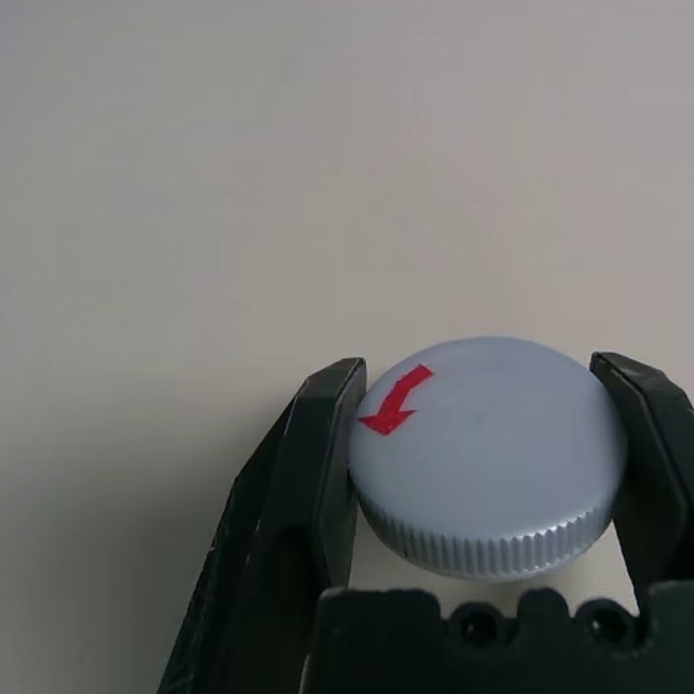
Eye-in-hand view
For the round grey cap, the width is 0.05 m.
